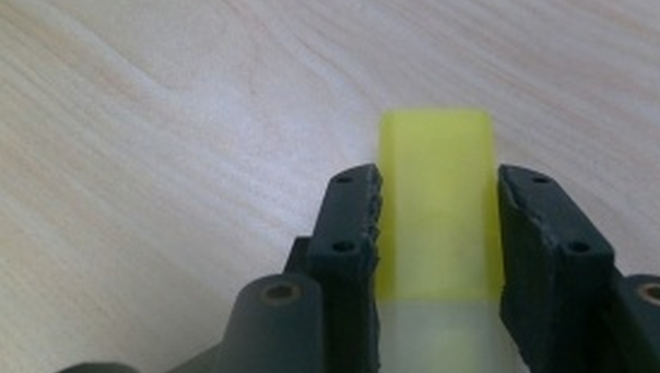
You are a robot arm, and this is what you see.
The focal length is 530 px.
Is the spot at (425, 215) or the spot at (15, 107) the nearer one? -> The spot at (425, 215).
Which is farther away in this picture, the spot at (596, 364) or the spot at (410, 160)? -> The spot at (410, 160).
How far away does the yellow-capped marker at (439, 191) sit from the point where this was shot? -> Around 9.2 cm.
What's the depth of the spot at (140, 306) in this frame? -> Around 11.5 cm.
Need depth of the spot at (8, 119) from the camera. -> Around 13.9 cm.
